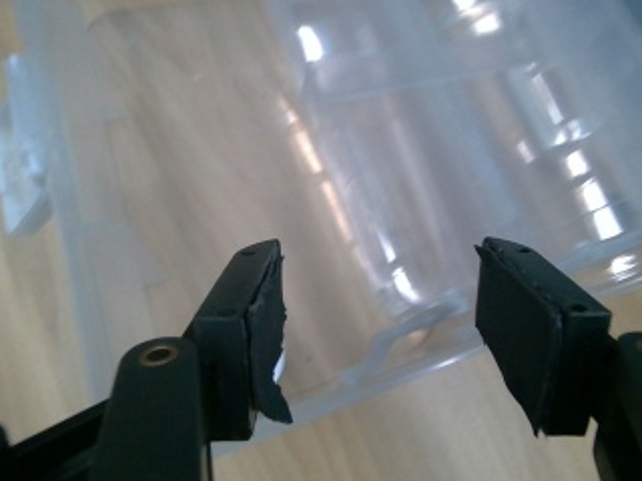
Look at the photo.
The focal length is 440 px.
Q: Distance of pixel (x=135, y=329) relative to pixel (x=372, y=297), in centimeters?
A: Between pixel (x=372, y=297) and pixel (x=135, y=329), the distance is 14.6 cm.
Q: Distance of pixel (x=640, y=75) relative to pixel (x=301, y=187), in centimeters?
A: Between pixel (x=301, y=187) and pixel (x=640, y=75), the distance is 31.2 cm.
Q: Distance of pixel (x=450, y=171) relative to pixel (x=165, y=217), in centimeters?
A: Between pixel (x=165, y=217) and pixel (x=450, y=171), the distance is 20.4 cm.
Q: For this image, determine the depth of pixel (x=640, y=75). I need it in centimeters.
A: The picture puts pixel (x=640, y=75) at a depth of 35.7 cm.
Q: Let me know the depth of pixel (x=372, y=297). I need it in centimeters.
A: The distance from the camera to pixel (x=372, y=297) comes out to 28.7 cm.
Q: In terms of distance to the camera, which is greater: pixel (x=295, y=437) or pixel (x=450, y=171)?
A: When pixel (x=295, y=437) and pixel (x=450, y=171) are compared by camera distance, the farther is pixel (x=450, y=171).
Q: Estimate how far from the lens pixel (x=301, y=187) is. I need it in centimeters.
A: From where the picture was taken, pixel (x=301, y=187) is about 30.6 cm away.
